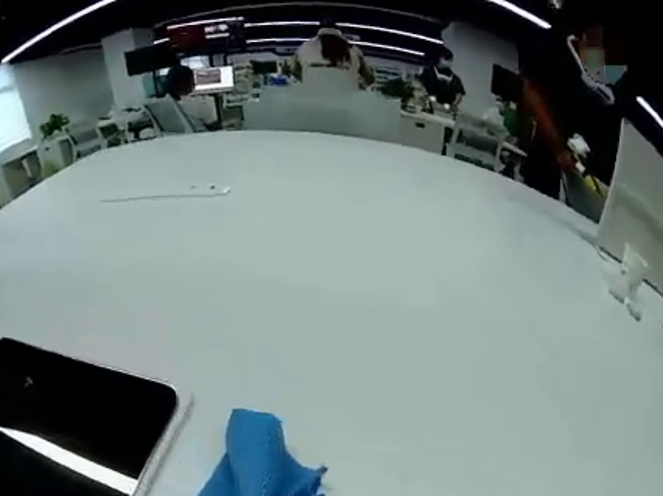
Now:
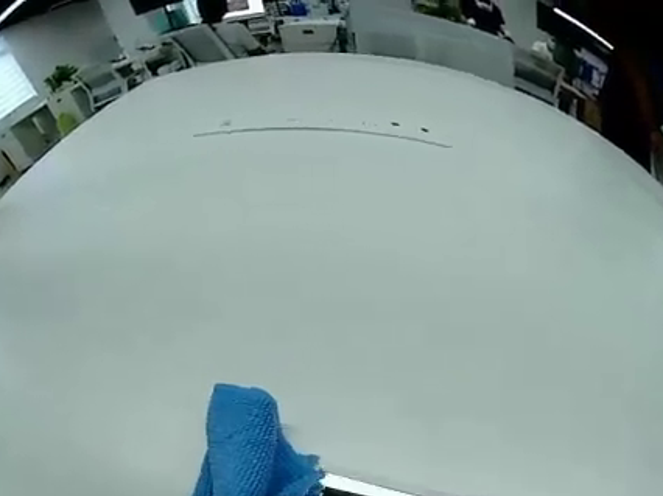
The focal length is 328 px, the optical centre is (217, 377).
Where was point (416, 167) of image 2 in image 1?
[178, 211]
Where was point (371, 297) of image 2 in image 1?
[79, 282]
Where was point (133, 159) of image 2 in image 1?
[39, 219]
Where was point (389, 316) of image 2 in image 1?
[82, 289]
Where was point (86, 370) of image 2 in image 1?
out of view
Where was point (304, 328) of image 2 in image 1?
[44, 298]
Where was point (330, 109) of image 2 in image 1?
[166, 180]
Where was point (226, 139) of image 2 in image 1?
[88, 207]
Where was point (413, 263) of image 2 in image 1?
[115, 264]
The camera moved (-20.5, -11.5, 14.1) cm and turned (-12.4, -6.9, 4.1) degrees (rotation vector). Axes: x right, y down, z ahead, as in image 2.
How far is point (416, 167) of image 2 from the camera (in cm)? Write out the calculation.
In image 1: (178, 211)
Lens distortion: too large to triangulate
Depth by eye ≈ 20.8 cm
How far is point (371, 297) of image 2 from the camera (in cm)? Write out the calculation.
In image 1: (79, 282)
Lens distortion: too large to triangulate
Depth by eye ≈ 16.5 cm
